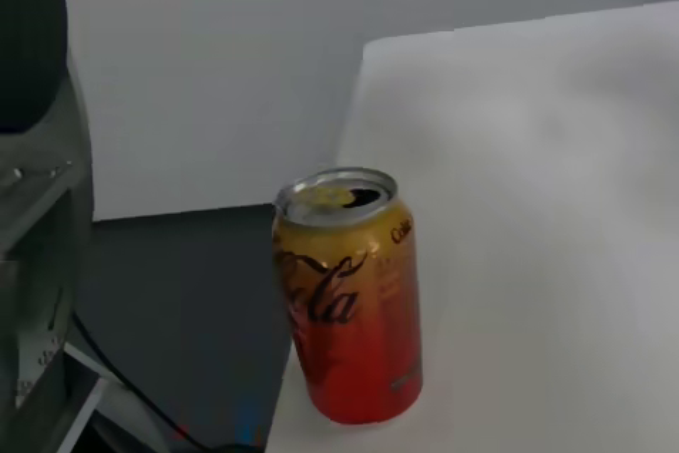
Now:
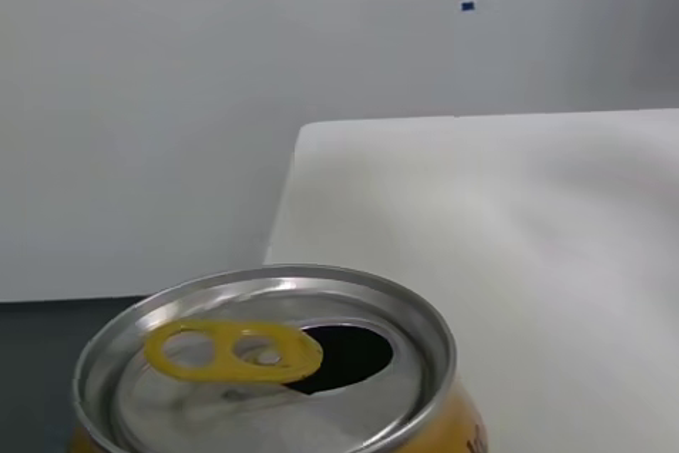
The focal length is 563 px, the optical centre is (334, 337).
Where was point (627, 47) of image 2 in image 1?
out of view
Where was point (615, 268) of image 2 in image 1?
[605, 153]
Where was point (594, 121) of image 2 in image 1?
[637, 13]
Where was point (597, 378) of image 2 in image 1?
[563, 231]
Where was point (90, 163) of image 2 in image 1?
[173, 84]
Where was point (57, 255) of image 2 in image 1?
[150, 173]
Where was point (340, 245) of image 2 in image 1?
[392, 148]
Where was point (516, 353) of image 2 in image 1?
[510, 218]
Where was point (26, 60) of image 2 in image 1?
out of view
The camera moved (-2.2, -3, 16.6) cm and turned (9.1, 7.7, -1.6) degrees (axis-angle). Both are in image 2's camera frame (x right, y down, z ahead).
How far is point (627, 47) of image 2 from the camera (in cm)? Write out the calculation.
Match in image 1: out of view, so can't triangulate
Depth ≈ 142.4 cm
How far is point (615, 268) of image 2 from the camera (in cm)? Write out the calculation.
Match in image 1: (605, 153)
Lens distortion: small
With the camera's turn undone = (605, 153) rotated by (-9.1, -7.7, 1.6) degrees = (513, 261)
Shift in x = 513 - 615 = -102 px
Pixels from centre = 513 - 334 = 179 px
Depth = (focal length · move right - pixels from centre · move ahead) / shift = (563 · (-2.2) - 179 · 16.6) / (-102) = (-1238.6 - 2971.4) / (-102) = -4210 / (-102) = 41.3 cm
